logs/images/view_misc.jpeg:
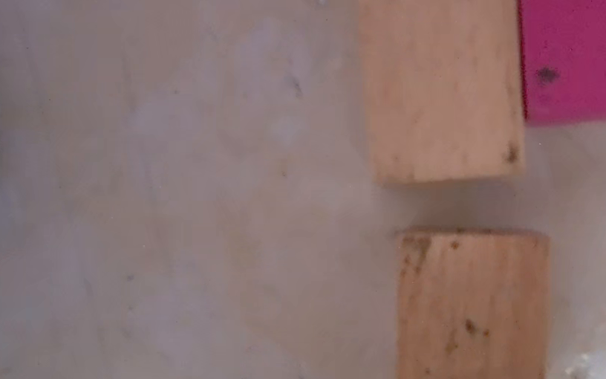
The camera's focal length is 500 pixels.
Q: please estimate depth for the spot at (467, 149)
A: Roughly 75 millimetres.
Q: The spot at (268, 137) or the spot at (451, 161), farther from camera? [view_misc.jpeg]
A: Farther: the spot at (268, 137)
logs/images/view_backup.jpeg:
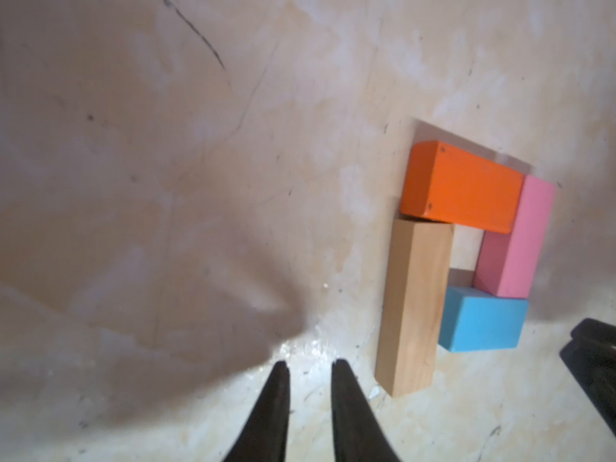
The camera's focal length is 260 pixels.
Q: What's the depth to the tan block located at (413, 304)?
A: The depth is 114 millimetres.
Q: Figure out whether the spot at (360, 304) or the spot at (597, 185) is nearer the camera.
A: The spot at (360, 304) is the nearer one.
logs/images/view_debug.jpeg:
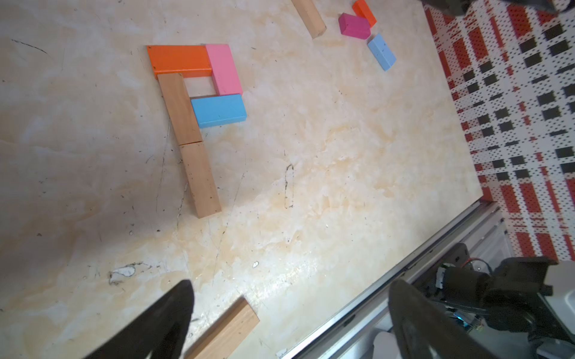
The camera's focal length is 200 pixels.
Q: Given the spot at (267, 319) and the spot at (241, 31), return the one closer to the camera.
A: The spot at (267, 319) is nearer the lens.
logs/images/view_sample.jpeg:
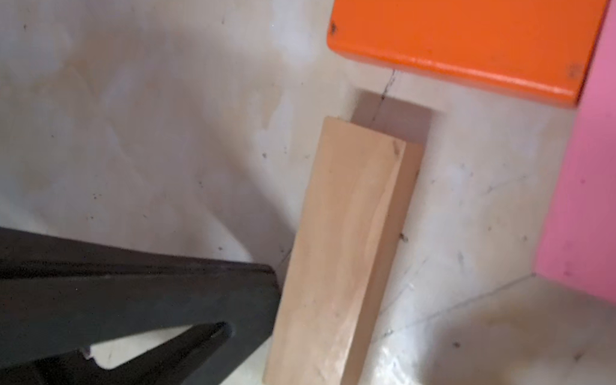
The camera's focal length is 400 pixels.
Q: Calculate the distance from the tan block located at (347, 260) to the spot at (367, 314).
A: The distance is about 16 millimetres.
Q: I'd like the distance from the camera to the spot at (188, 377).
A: It's 115 millimetres away.
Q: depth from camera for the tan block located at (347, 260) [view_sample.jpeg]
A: Roughly 102 millimetres from the viewpoint.
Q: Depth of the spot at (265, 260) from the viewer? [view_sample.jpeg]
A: Approximately 136 millimetres.
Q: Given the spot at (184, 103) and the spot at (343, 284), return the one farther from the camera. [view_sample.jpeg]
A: I'd go with the spot at (184, 103).
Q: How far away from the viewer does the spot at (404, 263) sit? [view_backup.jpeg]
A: Close to 111 millimetres.
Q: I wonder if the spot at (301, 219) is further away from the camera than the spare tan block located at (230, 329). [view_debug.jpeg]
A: Yes
